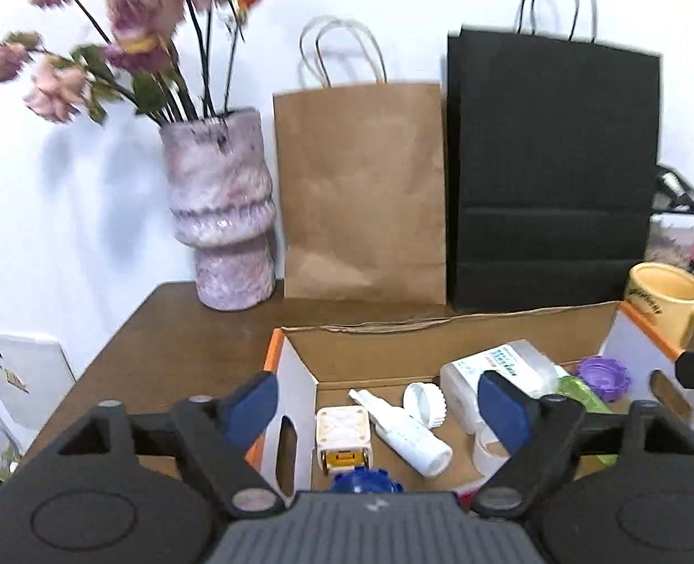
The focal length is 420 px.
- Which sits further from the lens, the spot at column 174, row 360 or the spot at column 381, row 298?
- the spot at column 381, row 298
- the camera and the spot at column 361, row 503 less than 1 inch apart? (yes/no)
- no
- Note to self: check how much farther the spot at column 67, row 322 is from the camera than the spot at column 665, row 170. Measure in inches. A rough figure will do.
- 11 inches
